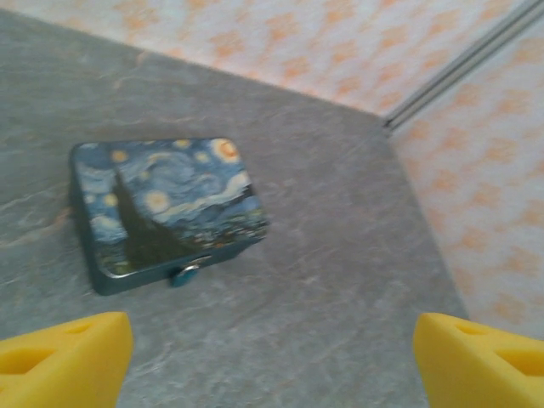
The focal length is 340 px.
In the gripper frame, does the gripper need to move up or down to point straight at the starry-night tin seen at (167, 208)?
Down.
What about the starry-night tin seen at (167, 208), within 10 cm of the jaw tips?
No.
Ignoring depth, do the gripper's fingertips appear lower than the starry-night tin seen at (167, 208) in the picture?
Yes.
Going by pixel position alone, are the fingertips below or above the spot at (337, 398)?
Above.
